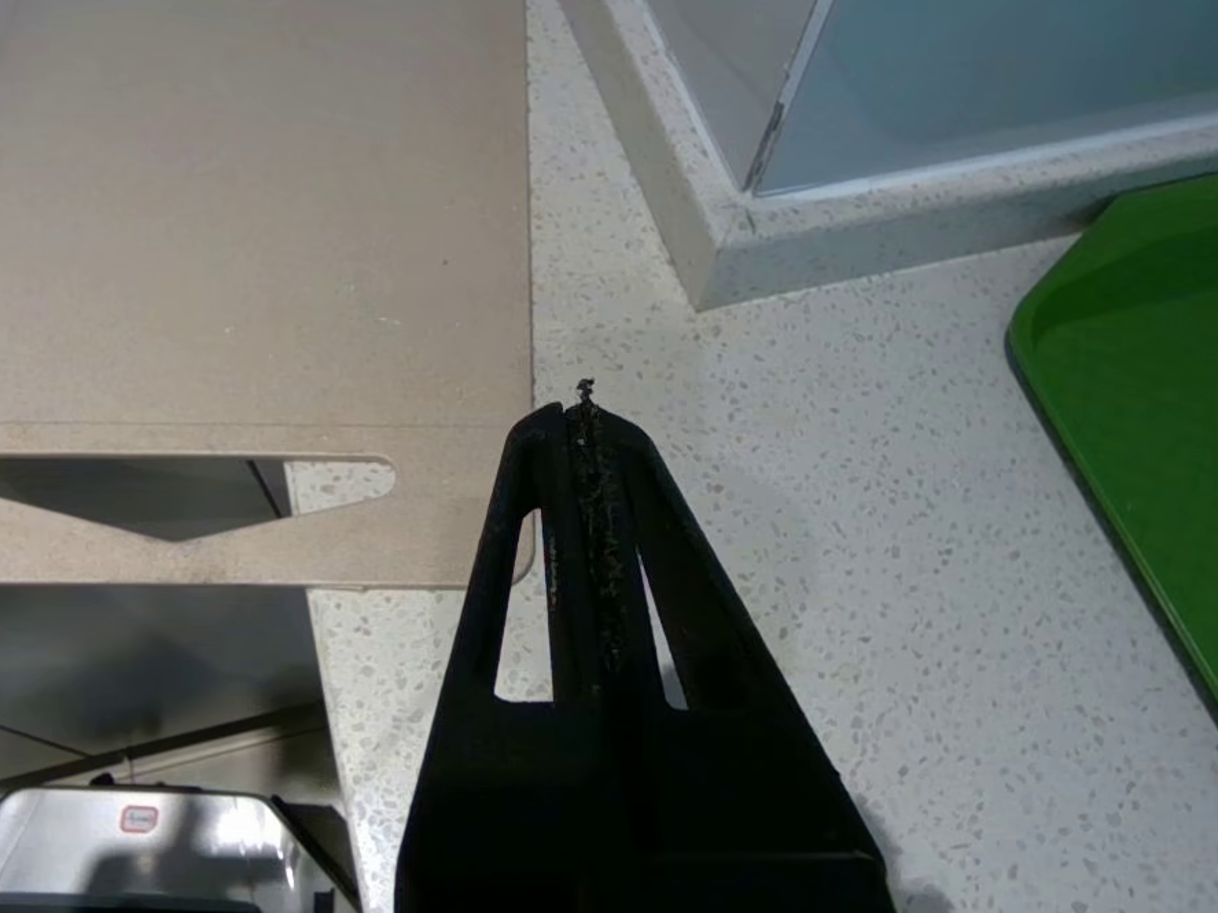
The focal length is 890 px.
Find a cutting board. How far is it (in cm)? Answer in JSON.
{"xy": [217, 279], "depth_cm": 34.4}
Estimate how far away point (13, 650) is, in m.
0.631
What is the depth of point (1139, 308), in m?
0.355
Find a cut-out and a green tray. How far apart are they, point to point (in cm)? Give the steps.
Cut-out: at (180, 499), depth ~ 32.1 cm
Green tray: at (1187, 334), depth ~ 35.0 cm
Gap in the image plane ~ 39.7 cm
Depth gap = 35.0 - 32.1 = 2.9 cm
Total distance = sqrt(gap in the image plane**2 + depth gap**2) = sqrt(39.7**2 + 2.9**2) = 39.8 cm
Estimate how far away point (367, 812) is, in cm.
26.7
